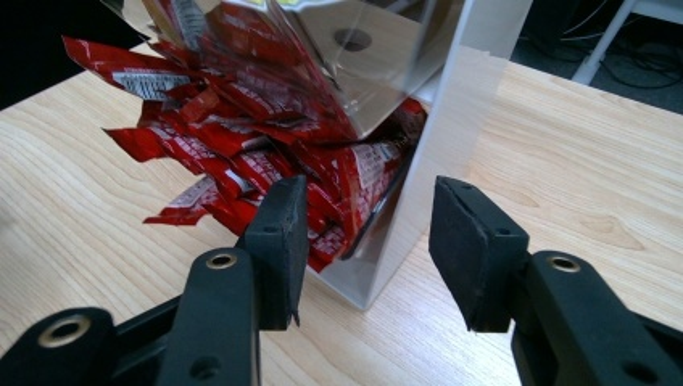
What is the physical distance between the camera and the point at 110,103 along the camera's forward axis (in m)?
0.331

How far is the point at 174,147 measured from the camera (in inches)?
6.10

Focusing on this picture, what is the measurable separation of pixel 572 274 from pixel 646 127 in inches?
13.17

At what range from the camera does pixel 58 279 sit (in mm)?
219

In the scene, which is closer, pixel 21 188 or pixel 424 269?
pixel 424 269

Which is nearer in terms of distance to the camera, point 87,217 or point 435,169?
point 435,169

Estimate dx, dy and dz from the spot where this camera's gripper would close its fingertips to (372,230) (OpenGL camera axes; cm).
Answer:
(0.6, -0.9, -5.1)

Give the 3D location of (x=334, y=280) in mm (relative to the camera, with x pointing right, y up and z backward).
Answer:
(-3, -53, -212)

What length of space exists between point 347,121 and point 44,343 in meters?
0.077

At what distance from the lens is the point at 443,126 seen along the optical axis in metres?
0.140

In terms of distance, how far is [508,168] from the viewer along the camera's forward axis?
274 millimetres

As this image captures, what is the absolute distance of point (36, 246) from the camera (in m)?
0.233

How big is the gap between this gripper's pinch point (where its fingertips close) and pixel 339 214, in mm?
22

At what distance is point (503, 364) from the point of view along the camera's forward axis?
0.185 meters

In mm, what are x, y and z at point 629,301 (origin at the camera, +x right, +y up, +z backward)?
(172, -64, -206)

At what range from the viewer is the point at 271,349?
191mm

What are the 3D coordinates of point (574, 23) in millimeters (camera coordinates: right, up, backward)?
(996, 727, -1474)

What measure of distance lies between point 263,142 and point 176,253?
0.126 metres

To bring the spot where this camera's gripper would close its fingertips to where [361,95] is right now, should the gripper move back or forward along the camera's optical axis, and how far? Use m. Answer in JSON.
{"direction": "back", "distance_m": 0.017}

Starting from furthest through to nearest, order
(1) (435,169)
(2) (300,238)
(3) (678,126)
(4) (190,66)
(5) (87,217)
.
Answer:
(3) (678,126) > (5) (87,217) > (1) (435,169) > (4) (190,66) > (2) (300,238)

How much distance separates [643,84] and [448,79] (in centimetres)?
180.1

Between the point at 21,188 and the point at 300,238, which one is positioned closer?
the point at 300,238

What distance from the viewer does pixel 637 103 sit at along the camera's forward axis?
0.325 metres

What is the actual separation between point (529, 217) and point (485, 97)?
10.8 centimetres

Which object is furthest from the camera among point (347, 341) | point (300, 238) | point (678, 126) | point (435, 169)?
point (678, 126)

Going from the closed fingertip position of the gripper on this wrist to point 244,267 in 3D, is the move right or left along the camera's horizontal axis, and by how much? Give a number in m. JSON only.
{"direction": "left", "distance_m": 0.028}

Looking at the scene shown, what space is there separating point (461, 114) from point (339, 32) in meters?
0.098
